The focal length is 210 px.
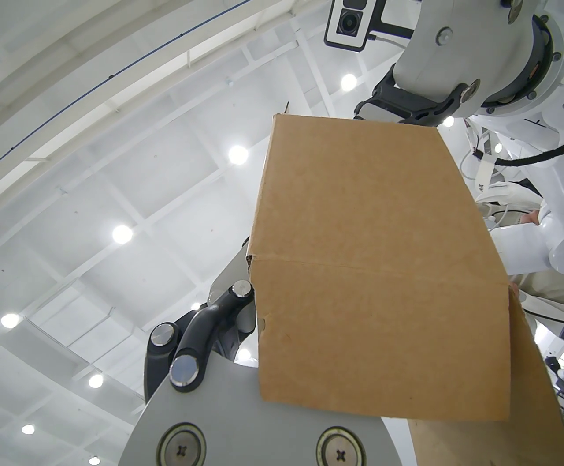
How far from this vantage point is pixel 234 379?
0.061 meters

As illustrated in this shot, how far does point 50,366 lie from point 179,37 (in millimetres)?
5382

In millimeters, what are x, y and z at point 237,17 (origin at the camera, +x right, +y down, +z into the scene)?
(-374, -2450, 2230)

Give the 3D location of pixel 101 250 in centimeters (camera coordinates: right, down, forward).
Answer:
(-269.8, 27.2, 334.9)

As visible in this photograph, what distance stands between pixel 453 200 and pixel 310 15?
392.8cm

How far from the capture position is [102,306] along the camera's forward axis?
3614mm

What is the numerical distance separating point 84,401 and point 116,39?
5.699 metres

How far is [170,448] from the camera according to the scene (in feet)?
0.155

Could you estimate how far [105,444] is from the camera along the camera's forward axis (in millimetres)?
4137

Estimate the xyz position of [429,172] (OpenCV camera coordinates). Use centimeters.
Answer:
(6.3, -2.4, 8.0)

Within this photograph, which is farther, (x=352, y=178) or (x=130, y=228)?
(x=130, y=228)

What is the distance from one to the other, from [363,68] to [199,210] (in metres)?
3.247

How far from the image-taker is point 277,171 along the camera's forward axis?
8.0 cm

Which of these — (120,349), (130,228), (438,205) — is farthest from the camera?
(120,349)

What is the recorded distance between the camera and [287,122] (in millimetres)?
100

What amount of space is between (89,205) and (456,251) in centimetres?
414.9

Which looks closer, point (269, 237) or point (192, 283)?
point (269, 237)

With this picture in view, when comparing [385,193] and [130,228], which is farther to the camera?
[130,228]

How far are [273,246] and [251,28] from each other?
3.572 meters

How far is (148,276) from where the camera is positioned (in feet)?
11.771

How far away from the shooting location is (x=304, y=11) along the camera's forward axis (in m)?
2.534

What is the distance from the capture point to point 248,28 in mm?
2465

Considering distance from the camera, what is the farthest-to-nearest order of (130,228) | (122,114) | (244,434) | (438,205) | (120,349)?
1. (120,349)
2. (130,228)
3. (122,114)
4. (438,205)
5. (244,434)
